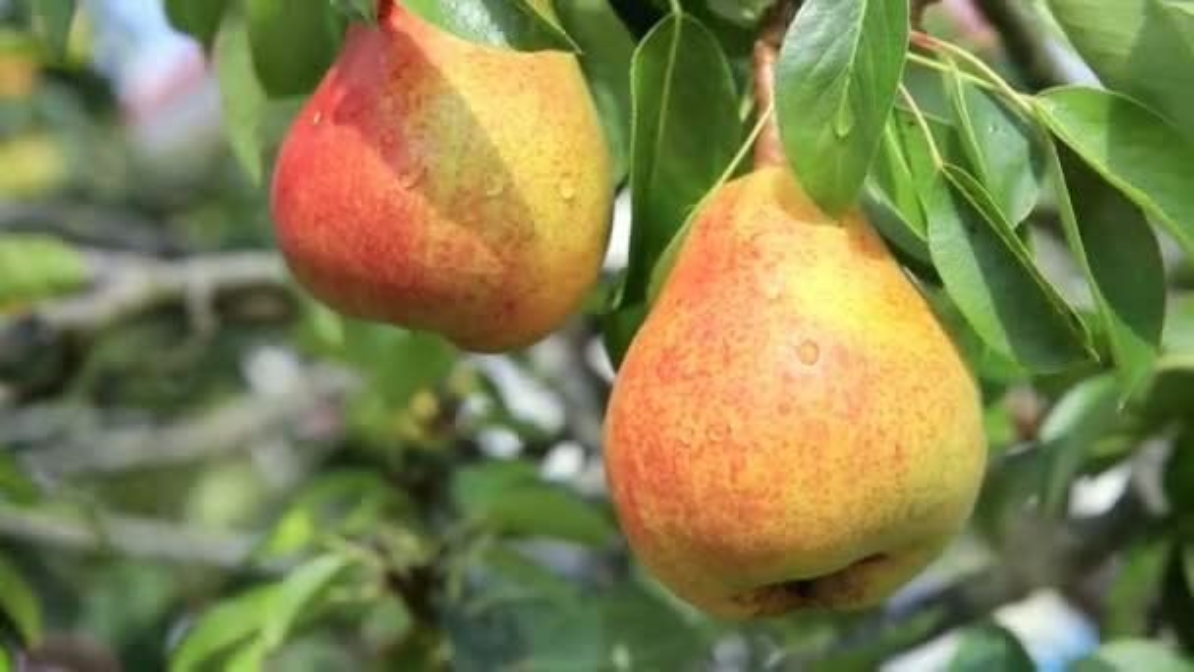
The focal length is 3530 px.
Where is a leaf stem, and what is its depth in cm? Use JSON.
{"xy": [975, 65], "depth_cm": 75.0}
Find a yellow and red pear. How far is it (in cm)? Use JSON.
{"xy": [790, 415], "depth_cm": 68.6}
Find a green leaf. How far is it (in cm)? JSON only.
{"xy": [676, 136], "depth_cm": 75.8}
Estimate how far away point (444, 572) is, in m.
1.04
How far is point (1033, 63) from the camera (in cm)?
95.8
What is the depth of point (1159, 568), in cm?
98.6
